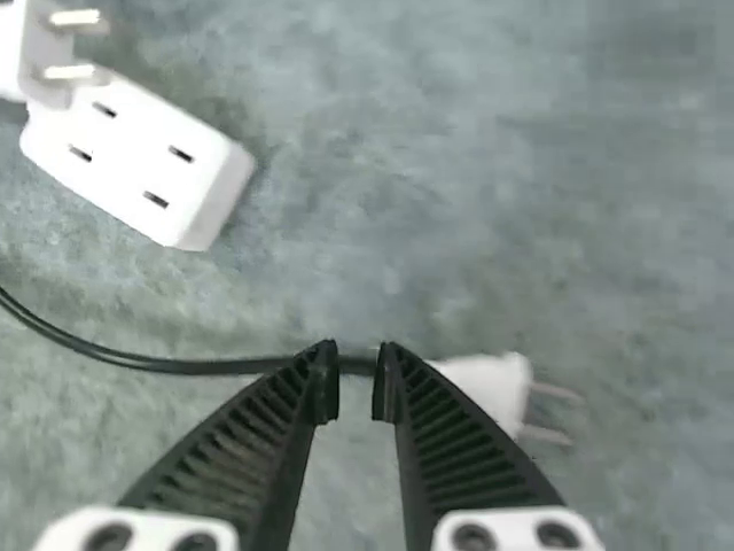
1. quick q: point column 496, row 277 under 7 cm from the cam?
No.
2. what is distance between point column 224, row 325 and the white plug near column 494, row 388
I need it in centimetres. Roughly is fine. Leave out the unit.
8
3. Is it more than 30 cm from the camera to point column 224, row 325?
No.
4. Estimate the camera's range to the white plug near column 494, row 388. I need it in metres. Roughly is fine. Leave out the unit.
0.14
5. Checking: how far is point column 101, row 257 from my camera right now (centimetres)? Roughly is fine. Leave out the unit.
14
